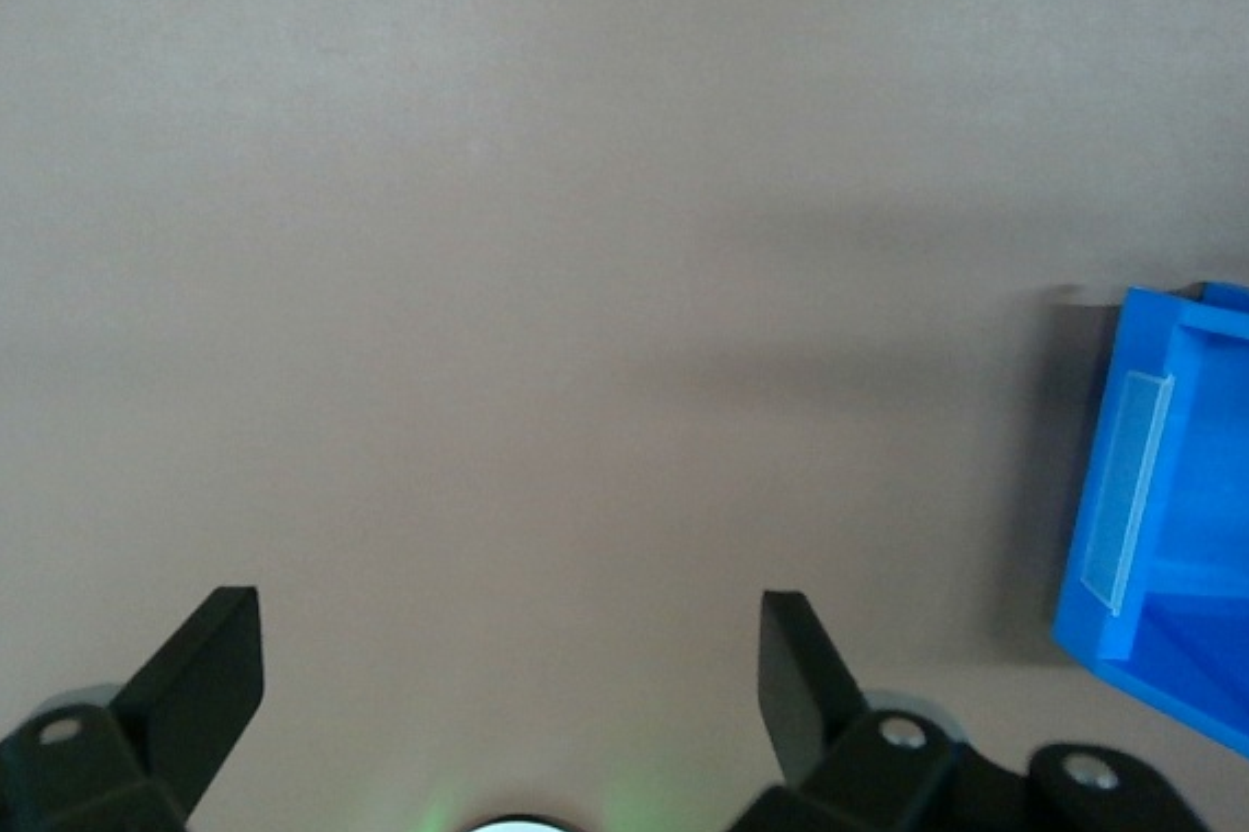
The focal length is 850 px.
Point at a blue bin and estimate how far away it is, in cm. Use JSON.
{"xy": [1160, 631], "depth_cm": 56.1}
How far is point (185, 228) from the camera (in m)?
0.575
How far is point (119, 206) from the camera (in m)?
0.574
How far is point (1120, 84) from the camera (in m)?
0.515
